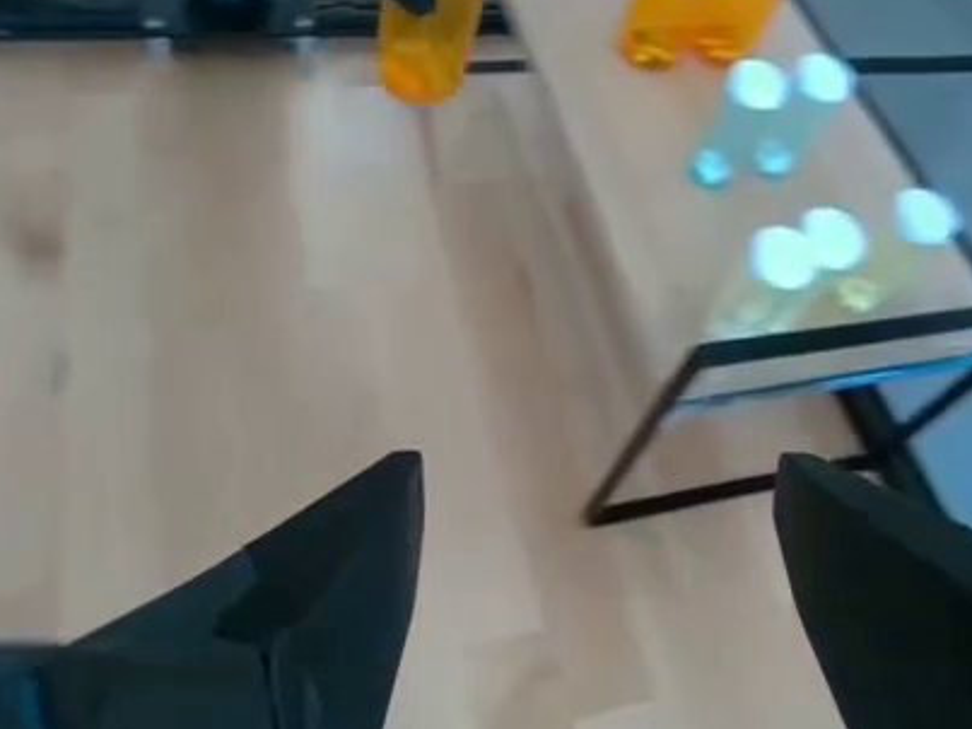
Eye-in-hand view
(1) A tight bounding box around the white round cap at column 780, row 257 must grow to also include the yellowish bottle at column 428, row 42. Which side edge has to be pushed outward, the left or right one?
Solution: Left.
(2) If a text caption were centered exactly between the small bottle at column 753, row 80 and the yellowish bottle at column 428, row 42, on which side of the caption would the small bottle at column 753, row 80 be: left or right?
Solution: Right.
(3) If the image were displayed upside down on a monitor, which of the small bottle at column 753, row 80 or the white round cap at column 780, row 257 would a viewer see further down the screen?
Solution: The small bottle.
